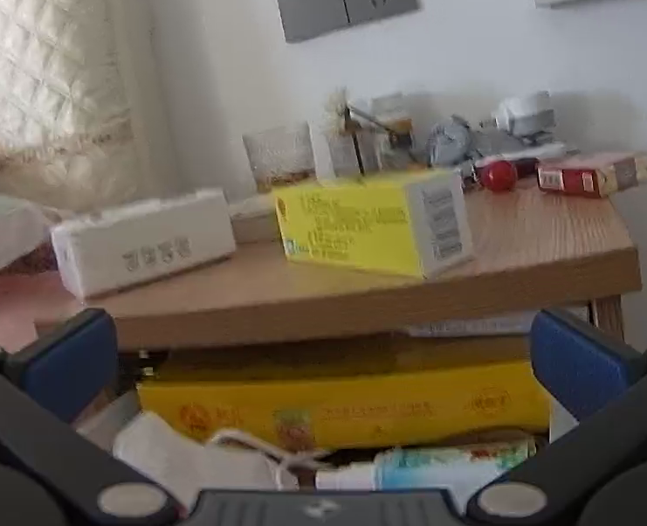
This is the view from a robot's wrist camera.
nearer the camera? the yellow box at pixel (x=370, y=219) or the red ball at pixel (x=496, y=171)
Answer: Between the red ball at pixel (x=496, y=171) and the yellow box at pixel (x=370, y=219), the nearer to the camera turns out to be the yellow box.
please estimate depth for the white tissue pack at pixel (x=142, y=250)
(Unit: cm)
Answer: The white tissue pack at pixel (x=142, y=250) sits 49.6 cm from the camera.
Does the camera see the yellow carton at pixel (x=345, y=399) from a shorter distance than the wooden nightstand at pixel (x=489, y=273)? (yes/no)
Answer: no
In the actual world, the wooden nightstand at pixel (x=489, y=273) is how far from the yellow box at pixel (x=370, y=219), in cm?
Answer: The direct distance between the wooden nightstand at pixel (x=489, y=273) and the yellow box at pixel (x=370, y=219) works out to 8.0 cm.
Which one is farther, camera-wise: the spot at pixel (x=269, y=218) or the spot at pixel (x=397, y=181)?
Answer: Checking the spot at pixel (x=269, y=218) against the spot at pixel (x=397, y=181), the farther from the camera turns out to be the spot at pixel (x=269, y=218).
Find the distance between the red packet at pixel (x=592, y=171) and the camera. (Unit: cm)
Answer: From the viewpoint of this photo, the red packet at pixel (x=592, y=171) is 42.9 cm away.
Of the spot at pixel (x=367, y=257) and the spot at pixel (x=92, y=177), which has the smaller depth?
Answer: The nearer to the camera, of the spot at pixel (x=367, y=257) and the spot at pixel (x=92, y=177), is the spot at pixel (x=367, y=257).
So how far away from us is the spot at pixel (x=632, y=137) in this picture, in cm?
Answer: The distance from the camera to the spot at pixel (x=632, y=137) comes out to 71.3 cm.
